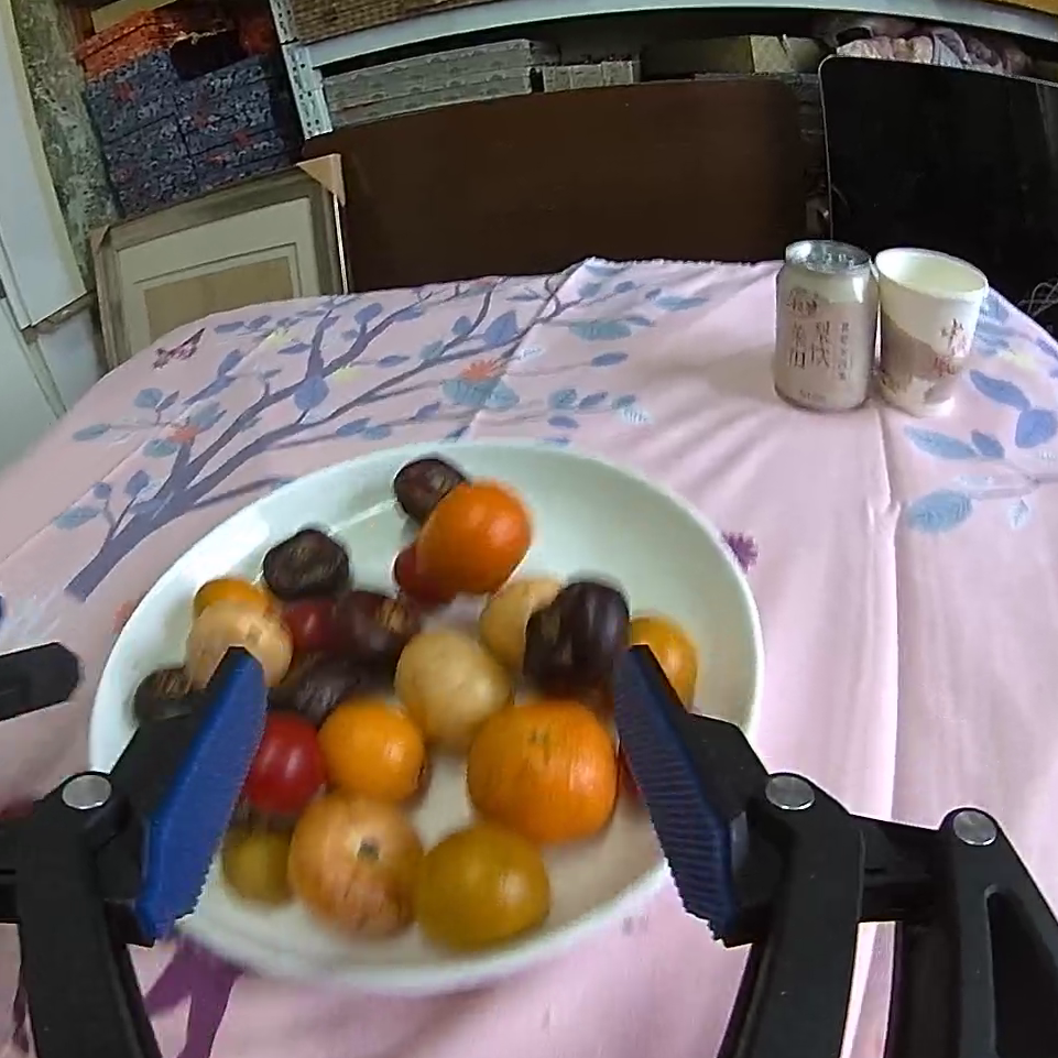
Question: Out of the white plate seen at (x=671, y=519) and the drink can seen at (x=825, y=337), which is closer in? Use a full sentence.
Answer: Between the drink can seen at (x=825, y=337) and the white plate seen at (x=671, y=519), the nearer to the camera turns out to be the white plate.

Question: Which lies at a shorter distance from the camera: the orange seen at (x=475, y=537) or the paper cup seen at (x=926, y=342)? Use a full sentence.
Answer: Comparing the orange seen at (x=475, y=537) with the paper cup seen at (x=926, y=342), the nearer to the camera is the orange.

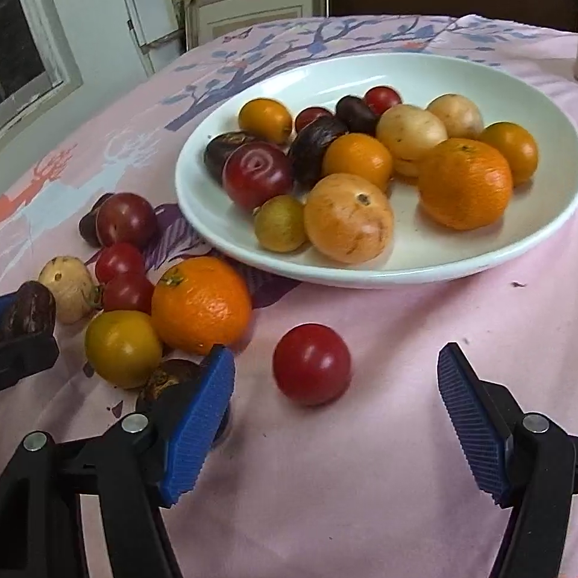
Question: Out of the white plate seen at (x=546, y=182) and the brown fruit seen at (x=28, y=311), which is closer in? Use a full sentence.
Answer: Between the brown fruit seen at (x=28, y=311) and the white plate seen at (x=546, y=182), the nearer to the camera turns out to be the brown fruit.

